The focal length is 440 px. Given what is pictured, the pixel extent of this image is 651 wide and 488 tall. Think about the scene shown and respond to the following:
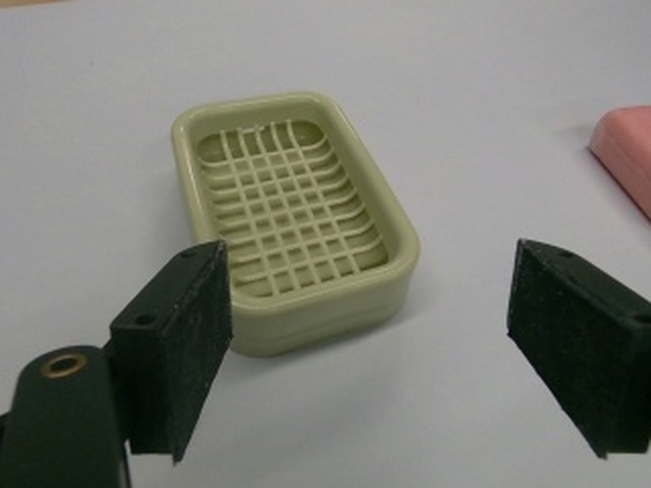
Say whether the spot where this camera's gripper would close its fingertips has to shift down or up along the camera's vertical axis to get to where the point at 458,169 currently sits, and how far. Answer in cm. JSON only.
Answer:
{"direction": "up", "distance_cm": 4.9}

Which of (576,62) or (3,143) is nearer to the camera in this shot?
(3,143)

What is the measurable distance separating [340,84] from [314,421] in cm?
21.7

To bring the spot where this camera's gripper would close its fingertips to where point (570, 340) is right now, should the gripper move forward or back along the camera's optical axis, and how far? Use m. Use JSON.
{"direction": "back", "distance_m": 0.033}

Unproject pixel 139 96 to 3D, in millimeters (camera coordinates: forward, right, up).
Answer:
(266, -113, 90)

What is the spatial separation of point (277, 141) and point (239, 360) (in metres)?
0.114

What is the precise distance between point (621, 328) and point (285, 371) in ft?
0.408

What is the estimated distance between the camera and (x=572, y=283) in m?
0.080

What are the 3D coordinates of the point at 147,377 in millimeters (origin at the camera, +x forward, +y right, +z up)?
(68, -27, -21)

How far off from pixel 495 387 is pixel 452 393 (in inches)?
0.71

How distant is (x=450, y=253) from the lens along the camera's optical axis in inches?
8.37

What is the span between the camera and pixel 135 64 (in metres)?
0.287

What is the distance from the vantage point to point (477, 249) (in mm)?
216

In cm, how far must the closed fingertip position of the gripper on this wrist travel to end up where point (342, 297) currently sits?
5.1

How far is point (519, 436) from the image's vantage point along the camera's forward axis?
16.2 centimetres

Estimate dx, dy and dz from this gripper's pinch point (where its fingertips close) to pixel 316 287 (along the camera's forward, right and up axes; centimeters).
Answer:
(4.8, -1.3, -0.9)

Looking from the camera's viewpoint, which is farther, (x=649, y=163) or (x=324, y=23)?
(x=324, y=23)

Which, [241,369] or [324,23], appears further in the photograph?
[324,23]

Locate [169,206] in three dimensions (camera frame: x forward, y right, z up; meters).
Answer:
(0.215, -0.076, 0.018)

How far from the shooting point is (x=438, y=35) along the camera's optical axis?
345mm

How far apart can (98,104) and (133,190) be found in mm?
77

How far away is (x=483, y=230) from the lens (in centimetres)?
22.3

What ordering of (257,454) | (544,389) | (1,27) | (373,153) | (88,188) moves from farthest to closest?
(1,27)
(373,153)
(88,188)
(544,389)
(257,454)

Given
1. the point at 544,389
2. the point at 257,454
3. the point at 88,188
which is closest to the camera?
the point at 257,454

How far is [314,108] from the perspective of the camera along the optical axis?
0.228 meters

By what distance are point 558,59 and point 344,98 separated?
0.597 feet

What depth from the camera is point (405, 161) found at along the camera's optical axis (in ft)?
0.822
